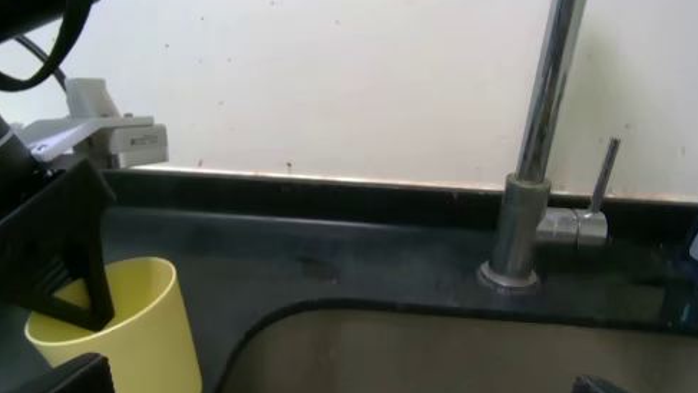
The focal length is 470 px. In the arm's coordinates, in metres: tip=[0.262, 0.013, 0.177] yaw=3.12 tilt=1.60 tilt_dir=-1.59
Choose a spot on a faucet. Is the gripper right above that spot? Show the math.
Faucet: at (545, 121)
Spot straight below the gripper: below the picture
Error right in the picture ≈ 0.160 m
Error up in the picture ≈ 0.303 m
Picture right, in the arm's axes = (cos(yaw), sin(yaw)) = (cos(3.12), sin(3.12)) = (-1.000, 0.022)
Picture up, in the arm's axes = (-sin(yaw), cos(yaw)) = (-0.022, -1.000)
Move = error right × picture right + error up × picture up = 0.160 × (-1.000, 0.022) + 0.303 × (-0.022, -1.000) = (-0.167, -0.299) m
Target = tip + move = (0.262, 0.013) + (-0.167, -0.299) = (0.095, -0.286) m
Length of the move = √((-0.167)² + (-0.299)²) = 0.342 m
Lined up (within 0.02 m)? 0.342 ≥ 0.02, so no
